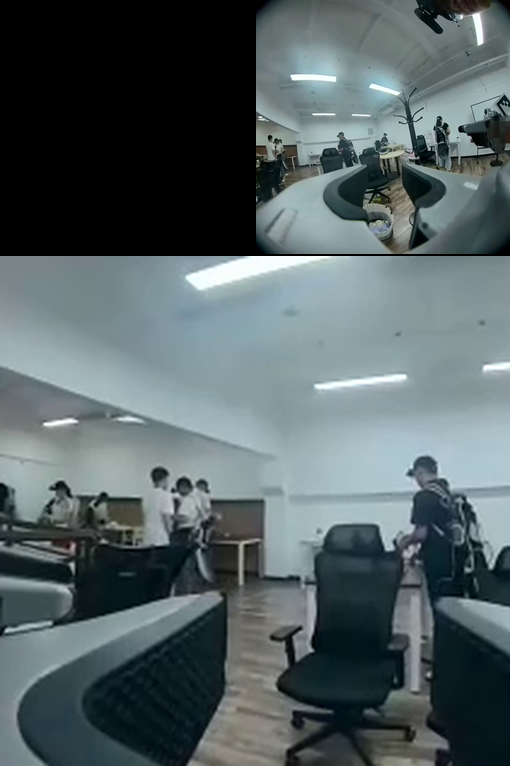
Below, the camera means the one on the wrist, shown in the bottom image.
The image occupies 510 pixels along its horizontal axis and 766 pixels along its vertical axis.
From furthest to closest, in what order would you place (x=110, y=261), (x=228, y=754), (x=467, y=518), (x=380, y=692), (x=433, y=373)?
(x=433, y=373) > (x=110, y=261) > (x=467, y=518) > (x=228, y=754) > (x=380, y=692)

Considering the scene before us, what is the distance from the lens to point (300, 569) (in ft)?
19.157

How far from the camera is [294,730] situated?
6.424 ft

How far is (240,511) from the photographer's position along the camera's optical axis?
250.99 inches

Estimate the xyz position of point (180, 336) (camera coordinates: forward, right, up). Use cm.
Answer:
(378.1, -89.0, 188.0)

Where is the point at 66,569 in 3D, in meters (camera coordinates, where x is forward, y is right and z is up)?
(0.332, -0.170, -0.056)

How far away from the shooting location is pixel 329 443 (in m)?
5.540

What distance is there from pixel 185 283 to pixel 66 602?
3.813 m

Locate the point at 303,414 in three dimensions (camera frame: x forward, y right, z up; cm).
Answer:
(574.8, 75.9, 155.3)

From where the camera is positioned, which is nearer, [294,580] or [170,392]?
[170,392]

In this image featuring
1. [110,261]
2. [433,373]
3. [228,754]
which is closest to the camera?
[228,754]

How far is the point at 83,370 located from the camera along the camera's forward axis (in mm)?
2813

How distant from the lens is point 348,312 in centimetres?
345.2

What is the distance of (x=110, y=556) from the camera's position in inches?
74.77

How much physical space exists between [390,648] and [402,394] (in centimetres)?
444.0

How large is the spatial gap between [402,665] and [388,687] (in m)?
0.136

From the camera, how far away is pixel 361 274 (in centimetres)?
279.6

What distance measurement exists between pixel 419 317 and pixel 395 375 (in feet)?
2.500

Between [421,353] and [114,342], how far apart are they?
3.652 meters

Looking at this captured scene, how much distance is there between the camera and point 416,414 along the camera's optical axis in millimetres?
4852

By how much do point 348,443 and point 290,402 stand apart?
1.244m

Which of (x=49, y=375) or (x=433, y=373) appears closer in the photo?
(x=49, y=375)
